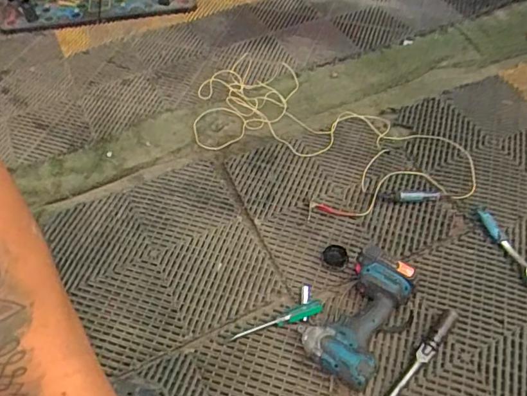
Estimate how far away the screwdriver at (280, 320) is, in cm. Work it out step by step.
Edge pixels: (230, 341), (322, 303)
True span parallel to the image plane ≈ 18.5 cm
Apparent span = √((322 − 230)² + (341 − 303)²) = 100 px
Focal length ≈ 470 px
Depth = focal length × true span / apparent span = 470 × 18.5 / 100 = 87.0 cm
